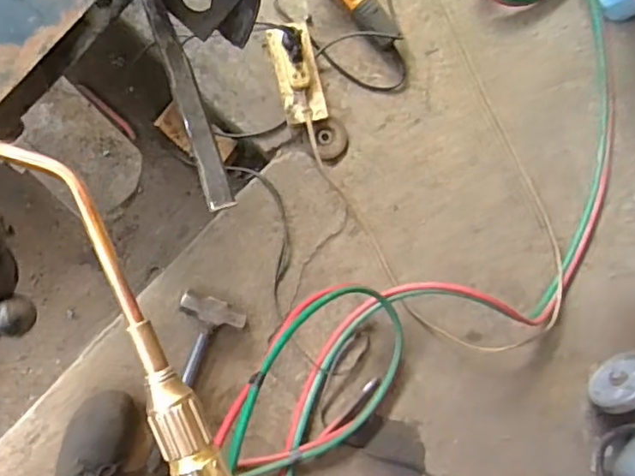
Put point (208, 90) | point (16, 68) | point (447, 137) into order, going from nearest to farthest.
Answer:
1. point (16, 68)
2. point (208, 90)
3. point (447, 137)

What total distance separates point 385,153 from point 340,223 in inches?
6.78

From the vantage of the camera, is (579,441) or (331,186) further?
(579,441)

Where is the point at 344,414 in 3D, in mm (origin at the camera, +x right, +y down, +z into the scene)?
(52, 368, 1206)

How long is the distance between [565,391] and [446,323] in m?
0.327

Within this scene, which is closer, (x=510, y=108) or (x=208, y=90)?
(x=208, y=90)

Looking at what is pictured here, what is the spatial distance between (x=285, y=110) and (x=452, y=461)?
0.833 meters

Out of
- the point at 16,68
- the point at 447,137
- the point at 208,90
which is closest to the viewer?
the point at 16,68

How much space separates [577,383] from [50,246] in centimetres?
119.2

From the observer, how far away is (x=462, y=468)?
1.298m

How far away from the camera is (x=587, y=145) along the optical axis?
4.452 ft

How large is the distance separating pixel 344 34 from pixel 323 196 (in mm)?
327

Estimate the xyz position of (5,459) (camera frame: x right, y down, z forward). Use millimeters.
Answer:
(-573, 407, 1003)

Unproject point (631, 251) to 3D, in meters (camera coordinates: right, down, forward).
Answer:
(0.686, 0.031, 1.361)

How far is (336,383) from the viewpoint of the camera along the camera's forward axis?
1200 mm

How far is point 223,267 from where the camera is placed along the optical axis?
1127 millimetres

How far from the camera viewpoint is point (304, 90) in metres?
1.147

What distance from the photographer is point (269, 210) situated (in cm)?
116.5

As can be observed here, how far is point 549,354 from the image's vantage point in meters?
1.344

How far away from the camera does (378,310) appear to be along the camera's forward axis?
3.868 feet

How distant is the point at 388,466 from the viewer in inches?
49.14

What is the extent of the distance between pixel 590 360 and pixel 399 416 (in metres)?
0.463

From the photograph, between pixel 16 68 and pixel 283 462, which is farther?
pixel 283 462
